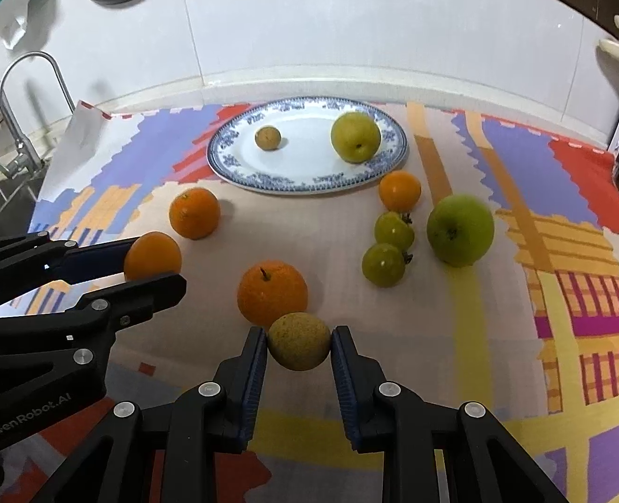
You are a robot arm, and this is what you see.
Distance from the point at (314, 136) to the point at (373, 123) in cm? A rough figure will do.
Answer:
8
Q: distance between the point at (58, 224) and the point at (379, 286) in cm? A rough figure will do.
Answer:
38
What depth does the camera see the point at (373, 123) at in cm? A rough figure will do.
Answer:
25
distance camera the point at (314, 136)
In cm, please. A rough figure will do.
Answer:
31
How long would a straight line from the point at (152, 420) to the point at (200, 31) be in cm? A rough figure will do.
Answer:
47
